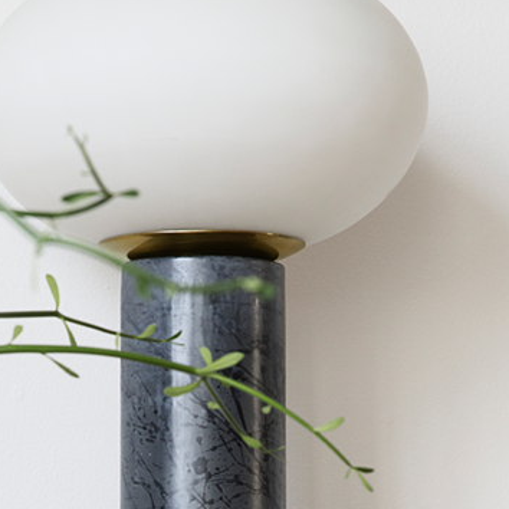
### Estimate the distance between the camera and the grey marble cylinder @ (204, 462).
The grey marble cylinder @ (204, 462) sits 4.0 ft from the camera.

### So how long's the brass ring on lamp base @ (204, 245)?
The maximum extent of the brass ring on lamp base @ (204, 245) is roughly 0.3 ft.

### How far away from the viewer does the brass ring on lamp base @ (204, 245) sit?
The z-distance from the camera to the brass ring on lamp base @ (204, 245) is 4.0 ft.

